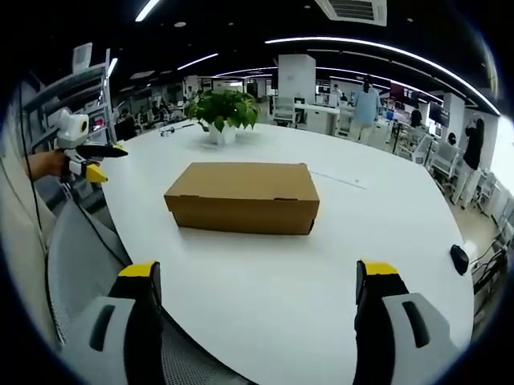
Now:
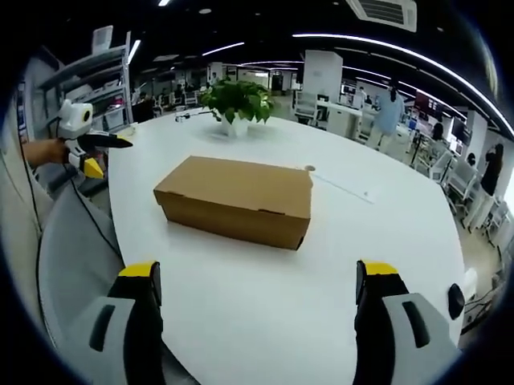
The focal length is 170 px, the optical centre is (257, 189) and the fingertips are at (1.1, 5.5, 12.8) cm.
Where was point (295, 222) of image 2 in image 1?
[307, 205]
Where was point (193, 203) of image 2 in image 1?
[206, 203]
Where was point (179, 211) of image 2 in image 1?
[191, 214]
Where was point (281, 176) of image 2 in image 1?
[283, 170]
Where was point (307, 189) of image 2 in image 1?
[309, 178]
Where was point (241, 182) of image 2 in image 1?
[249, 179]
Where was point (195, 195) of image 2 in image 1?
[208, 195]
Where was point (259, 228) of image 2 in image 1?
[272, 217]
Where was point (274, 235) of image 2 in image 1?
[286, 222]
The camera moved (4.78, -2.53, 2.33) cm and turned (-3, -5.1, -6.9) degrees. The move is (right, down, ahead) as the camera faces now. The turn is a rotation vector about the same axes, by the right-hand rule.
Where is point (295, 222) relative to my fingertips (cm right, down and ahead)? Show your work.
Same point in image 1: (307, 205)
Lens distortion: small
With the camera's turn undone = (307, 205) rotated by (3, 5.1, 6.9) degrees = (322, 203)
Shift in x = 322 - 295 = 27 px
Pixels from centre = 322 - 257 = 65 px
Depth = (focal length * move right - pixels from centre * move ahead) / shift = (170 * 4.78 - 65 * 2.33) / 27 = (812.6 - 151.45) / 27 = 661.15 / 27 = 24.5 cm
Right of the camera ~ 5.7 cm
Down from the camera ~ 4.9 cm
From the fingertips = (right, down, depth) - fingertips = (5.7, 4.9, 24.5) - (1.1, 5.5, 12.8) = (4.6, -0.6, 11.7) cm
Between the fingers? no
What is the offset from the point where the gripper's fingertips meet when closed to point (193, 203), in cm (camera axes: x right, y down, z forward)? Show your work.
Same point in image 1: (206, 203)
Lens distortion: too large to triangulate
Estimated depth ~ 28.4 cm
Right of the camera ~ -11.5 cm
Down from the camera ~ 2.5 cm
From the fingertips = (right, down, depth) - fingertips = (-11.5, 2.5, 28.4) - (1.1, 5.5, 12.8) = (-12.6, -3.0, 15.6) cm
Between the fingers? no
